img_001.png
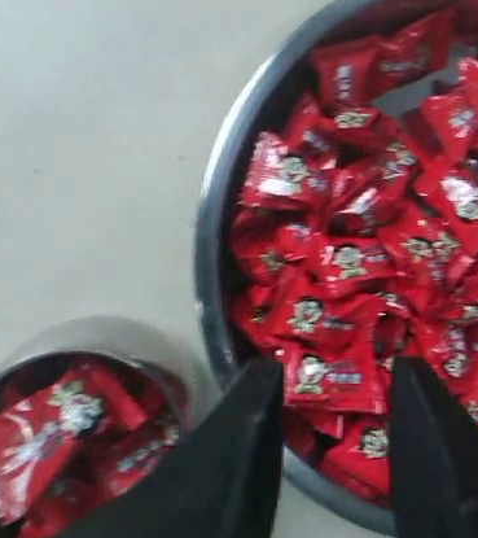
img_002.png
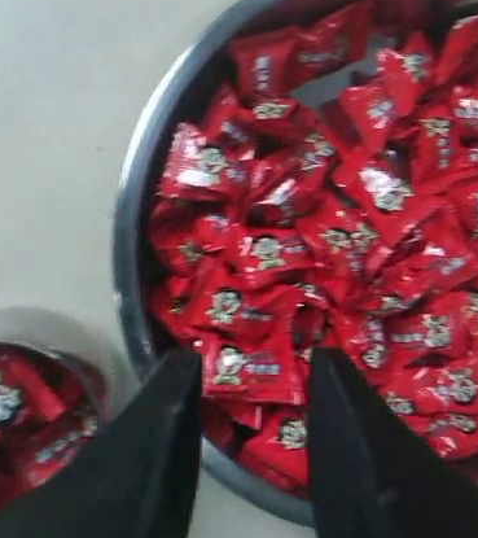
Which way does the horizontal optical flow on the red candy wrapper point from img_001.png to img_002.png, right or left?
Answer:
left
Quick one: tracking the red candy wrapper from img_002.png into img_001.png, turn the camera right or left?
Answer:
right
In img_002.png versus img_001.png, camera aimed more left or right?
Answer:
right
